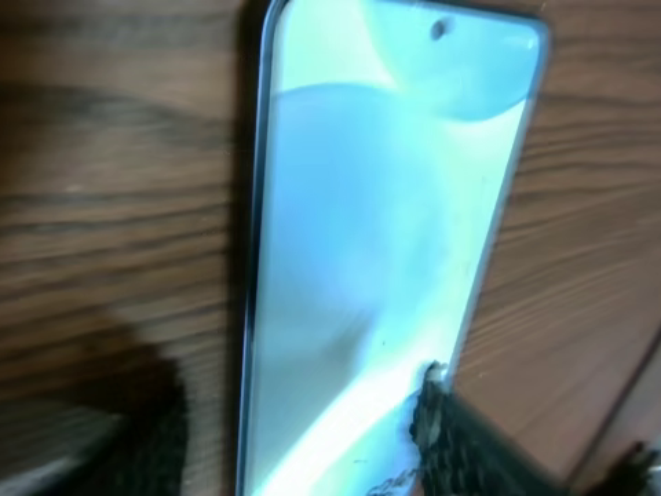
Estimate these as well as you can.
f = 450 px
Q1. How much distance separates the camera from the phone at 398,77 (centimeters)?
A1. 8.4 cm

Q2. Left or right of the gripper: the phone at 398,77?
A2. right

